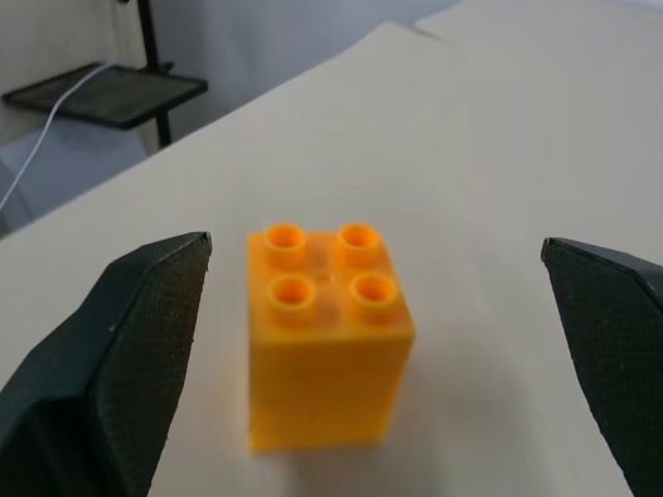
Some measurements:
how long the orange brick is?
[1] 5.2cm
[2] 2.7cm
1
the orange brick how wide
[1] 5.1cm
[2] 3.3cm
2
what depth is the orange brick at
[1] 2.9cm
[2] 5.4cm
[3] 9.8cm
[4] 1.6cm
3
